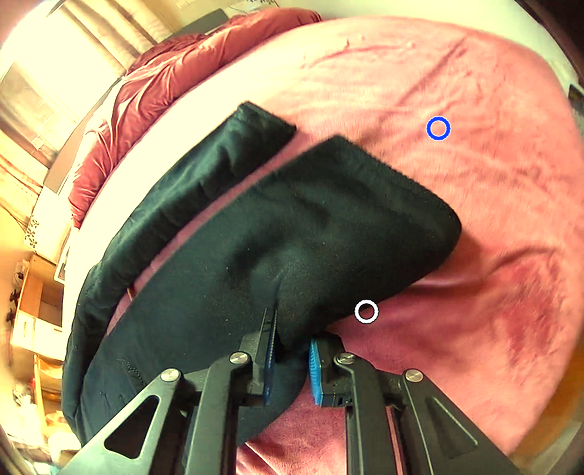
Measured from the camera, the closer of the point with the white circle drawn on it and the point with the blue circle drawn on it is the point with the white circle drawn on it.
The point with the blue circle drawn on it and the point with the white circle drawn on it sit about seven inches from each other.
